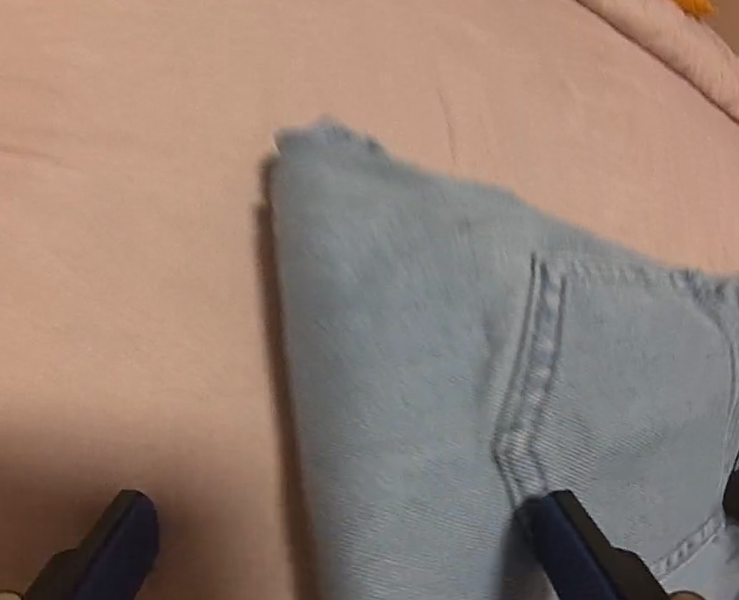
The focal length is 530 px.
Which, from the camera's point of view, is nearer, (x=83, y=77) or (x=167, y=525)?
(x=167, y=525)

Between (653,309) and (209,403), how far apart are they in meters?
0.131

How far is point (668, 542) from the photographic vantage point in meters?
0.134

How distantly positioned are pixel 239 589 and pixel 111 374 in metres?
0.058

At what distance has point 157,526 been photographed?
0.316 feet

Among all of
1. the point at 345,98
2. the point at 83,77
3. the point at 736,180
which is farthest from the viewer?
the point at 736,180

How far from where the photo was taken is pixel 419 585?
9.6 cm

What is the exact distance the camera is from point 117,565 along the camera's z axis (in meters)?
0.078

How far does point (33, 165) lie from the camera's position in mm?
133

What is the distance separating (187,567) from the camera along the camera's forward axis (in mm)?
98

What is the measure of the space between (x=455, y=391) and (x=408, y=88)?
171 mm

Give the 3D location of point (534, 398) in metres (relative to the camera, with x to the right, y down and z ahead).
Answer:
(0.041, 0.024, 0.122)

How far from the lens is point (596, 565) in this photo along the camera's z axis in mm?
81

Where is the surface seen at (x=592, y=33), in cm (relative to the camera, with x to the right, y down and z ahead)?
(24.0, -29.5, 48.0)

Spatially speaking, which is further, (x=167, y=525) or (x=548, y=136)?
(x=548, y=136)

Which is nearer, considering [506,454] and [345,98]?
[506,454]

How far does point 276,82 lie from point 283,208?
8.9 centimetres

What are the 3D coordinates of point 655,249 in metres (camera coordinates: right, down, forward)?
(0.164, -0.033, 0.268)

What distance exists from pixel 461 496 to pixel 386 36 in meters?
0.242

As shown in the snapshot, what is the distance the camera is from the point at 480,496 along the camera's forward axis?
0.109 meters

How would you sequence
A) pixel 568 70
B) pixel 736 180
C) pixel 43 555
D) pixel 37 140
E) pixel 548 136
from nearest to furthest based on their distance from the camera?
pixel 43 555, pixel 37 140, pixel 548 136, pixel 568 70, pixel 736 180

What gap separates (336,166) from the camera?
0.143 metres
